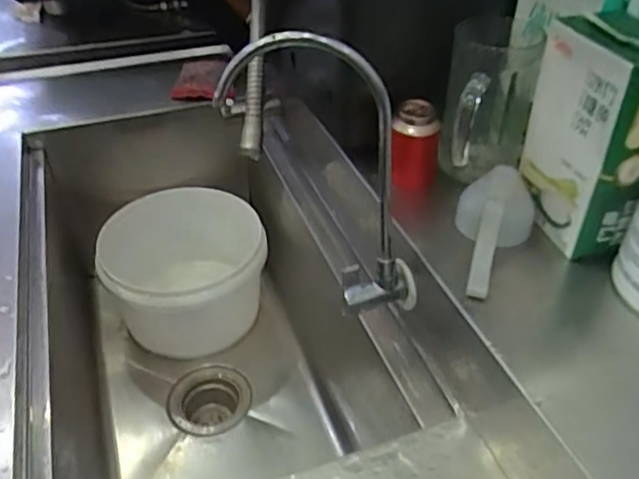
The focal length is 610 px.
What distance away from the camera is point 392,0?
0.634 meters

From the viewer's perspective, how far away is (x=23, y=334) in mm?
610

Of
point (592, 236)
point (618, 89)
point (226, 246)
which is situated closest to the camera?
point (618, 89)

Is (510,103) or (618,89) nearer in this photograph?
(618,89)

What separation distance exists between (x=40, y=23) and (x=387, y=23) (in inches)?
40.29

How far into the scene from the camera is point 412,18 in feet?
2.256

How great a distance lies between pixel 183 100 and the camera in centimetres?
94.5

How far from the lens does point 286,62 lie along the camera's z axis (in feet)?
2.403

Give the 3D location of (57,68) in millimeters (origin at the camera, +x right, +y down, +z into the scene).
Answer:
(-432, -282, 1013)

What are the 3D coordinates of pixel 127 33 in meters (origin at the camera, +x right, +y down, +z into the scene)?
(-0.340, -0.364, 1.085)

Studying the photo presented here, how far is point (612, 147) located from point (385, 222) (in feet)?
0.570

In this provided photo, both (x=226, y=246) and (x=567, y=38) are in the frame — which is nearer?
(x=567, y=38)

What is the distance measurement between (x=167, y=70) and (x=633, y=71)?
2.802ft

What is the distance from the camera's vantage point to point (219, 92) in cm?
43.9

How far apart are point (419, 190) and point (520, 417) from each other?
0.232 m

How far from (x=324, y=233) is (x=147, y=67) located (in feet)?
1.841

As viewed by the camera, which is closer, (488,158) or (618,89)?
(618,89)

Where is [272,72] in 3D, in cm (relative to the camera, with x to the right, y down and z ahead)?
(-6.0, -21.4, 78.5)

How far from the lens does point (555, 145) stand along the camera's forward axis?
478 mm

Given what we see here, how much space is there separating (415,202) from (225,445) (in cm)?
44.0

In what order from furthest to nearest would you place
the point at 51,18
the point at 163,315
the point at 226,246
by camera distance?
the point at 51,18 > the point at 226,246 > the point at 163,315

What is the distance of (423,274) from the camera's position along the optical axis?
52.6 cm

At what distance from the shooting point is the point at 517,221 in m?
0.487
